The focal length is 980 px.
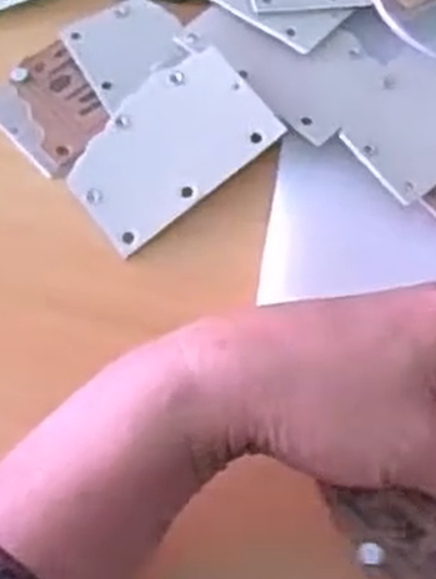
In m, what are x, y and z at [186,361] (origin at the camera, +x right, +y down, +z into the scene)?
(-0.009, 0.021, 0.295)

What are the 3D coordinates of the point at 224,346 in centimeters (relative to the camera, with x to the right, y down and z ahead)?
(0.2, 1.6, 29.3)

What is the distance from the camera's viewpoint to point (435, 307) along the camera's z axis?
0.292 m

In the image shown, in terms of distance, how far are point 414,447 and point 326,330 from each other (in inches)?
1.64

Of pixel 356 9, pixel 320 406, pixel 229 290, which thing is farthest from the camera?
pixel 356 9

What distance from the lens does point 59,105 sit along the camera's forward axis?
428 millimetres

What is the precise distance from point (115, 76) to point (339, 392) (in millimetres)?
202

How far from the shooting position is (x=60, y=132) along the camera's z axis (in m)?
0.422

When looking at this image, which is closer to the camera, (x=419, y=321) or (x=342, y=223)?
(x=419, y=321)

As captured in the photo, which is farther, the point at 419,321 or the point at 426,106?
the point at 426,106

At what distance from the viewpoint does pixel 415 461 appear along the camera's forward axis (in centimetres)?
28.8

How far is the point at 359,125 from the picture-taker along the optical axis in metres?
0.403

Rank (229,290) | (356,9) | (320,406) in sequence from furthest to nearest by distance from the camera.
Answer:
(356,9) → (229,290) → (320,406)

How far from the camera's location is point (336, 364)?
0.932ft

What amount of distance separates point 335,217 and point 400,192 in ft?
0.092

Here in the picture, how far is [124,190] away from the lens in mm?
402

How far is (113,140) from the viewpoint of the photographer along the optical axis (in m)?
0.408

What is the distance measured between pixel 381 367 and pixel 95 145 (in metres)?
0.179

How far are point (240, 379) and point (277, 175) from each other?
137mm

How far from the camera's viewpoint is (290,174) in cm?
40.0

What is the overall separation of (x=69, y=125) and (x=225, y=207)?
0.080 metres

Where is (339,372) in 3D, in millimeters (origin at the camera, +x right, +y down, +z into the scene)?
(35, 24, 284)

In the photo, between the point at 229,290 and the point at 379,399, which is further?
the point at 229,290
